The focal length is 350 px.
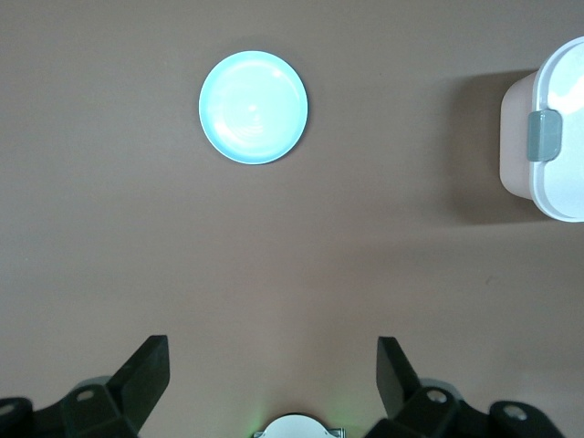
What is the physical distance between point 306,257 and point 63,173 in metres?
0.475

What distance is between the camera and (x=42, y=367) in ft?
2.372

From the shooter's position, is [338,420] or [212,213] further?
[338,420]

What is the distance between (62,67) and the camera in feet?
2.015

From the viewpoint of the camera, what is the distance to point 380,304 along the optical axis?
2.201ft

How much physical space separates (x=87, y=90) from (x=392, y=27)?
0.539 meters

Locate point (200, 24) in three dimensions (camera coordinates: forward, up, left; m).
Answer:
(0.593, 0.336, 0.160)

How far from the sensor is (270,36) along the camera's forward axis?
23.33 inches

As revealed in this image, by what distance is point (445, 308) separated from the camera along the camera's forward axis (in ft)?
2.191

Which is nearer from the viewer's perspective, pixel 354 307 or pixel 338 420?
pixel 354 307

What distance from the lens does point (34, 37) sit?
608mm

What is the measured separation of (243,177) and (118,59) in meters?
0.295

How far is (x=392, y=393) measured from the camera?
127mm

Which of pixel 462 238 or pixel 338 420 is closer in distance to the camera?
pixel 462 238

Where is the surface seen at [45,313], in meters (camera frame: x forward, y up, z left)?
(0.701, -0.181, 0.500)

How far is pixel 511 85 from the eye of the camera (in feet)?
1.872

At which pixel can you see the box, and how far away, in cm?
(547,137), 45.5 cm

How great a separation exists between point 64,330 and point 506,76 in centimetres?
95.1
